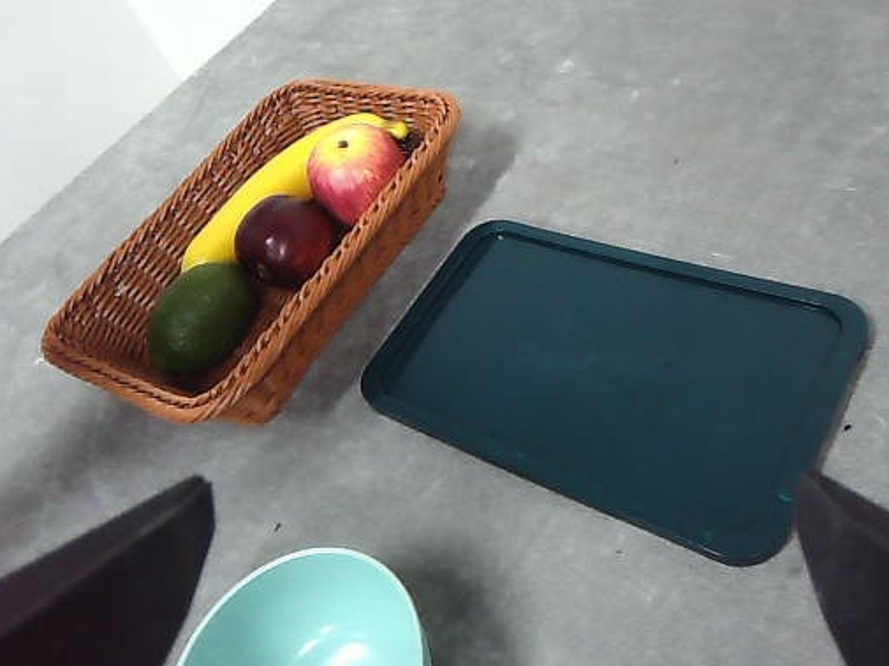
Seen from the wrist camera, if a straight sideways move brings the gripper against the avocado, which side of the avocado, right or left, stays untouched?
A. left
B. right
A

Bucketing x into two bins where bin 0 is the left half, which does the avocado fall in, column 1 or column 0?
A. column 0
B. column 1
A

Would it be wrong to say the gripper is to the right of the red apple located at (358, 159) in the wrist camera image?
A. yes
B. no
B

